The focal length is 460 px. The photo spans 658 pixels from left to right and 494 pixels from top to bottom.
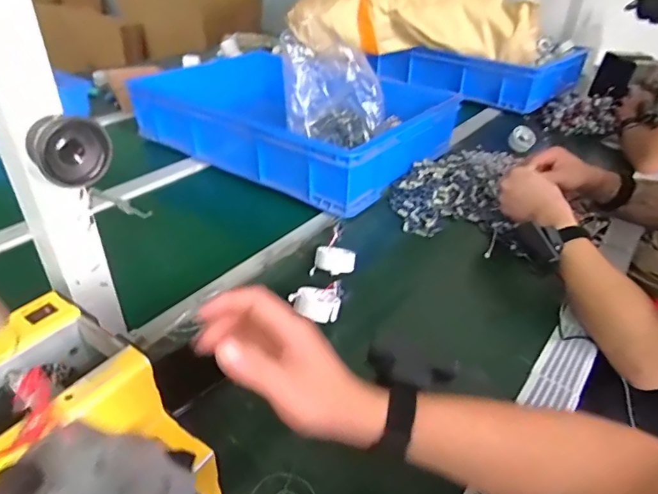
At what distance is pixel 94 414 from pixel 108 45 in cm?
255.7

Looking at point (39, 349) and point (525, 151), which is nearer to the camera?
point (39, 349)

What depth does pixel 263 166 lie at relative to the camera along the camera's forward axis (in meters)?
0.823

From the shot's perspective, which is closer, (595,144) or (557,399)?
(557,399)

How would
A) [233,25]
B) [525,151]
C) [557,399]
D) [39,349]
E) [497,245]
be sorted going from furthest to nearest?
[233,25], [525,151], [497,245], [557,399], [39,349]

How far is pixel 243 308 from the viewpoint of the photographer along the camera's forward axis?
32.6 cm

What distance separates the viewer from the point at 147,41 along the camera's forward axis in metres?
2.393

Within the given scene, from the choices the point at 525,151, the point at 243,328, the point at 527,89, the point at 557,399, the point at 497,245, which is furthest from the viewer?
the point at 527,89

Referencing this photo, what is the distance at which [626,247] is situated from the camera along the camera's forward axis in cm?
76.7

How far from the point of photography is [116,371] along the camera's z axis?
32.1cm

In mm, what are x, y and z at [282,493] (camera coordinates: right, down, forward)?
(-41, 217, 398)

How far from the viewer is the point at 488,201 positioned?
81.2 centimetres

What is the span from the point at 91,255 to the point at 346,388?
10.44 inches

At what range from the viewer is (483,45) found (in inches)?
49.14

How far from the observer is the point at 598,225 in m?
0.774

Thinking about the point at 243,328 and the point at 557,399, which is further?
the point at 557,399

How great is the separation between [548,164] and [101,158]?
679 millimetres

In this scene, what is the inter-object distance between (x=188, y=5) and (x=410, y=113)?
1.654 m

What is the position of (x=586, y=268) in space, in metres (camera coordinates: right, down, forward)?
(0.321, 0.027, 0.566)

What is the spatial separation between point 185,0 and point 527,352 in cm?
228.8

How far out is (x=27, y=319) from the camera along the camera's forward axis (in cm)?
35.2

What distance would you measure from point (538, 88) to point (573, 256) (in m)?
0.819

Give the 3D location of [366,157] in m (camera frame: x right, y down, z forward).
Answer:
(0.059, -0.140, 0.717)
